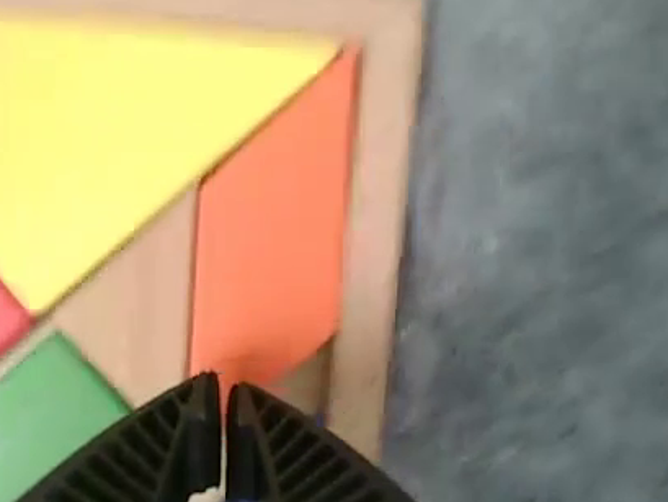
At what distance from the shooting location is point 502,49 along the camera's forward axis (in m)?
0.144

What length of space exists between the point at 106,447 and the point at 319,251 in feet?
0.164

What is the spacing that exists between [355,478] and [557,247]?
0.069 meters

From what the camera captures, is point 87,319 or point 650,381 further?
point 650,381

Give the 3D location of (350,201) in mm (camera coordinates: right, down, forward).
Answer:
(3, -9, 131)

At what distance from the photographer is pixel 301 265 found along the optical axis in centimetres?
13.1

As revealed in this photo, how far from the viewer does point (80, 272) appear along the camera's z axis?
126 mm

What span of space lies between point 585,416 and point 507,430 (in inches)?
0.60

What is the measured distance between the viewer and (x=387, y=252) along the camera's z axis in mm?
132

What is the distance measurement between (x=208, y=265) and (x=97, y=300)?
0.021 metres

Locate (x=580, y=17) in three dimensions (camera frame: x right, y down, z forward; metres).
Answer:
(0.045, -0.043, 0.145)

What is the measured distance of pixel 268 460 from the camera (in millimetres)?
103

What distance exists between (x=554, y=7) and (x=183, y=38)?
0.226 ft

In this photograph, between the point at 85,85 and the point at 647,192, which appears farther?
the point at 647,192

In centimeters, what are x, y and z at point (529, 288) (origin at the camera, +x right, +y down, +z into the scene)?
(3.7, 0.7, 14.6)

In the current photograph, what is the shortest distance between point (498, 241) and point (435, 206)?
0.045ft

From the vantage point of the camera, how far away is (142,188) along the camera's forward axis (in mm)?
127

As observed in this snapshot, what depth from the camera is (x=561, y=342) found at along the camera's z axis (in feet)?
0.483

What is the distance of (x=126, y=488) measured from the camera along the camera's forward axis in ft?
0.317

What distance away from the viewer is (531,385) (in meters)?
0.147
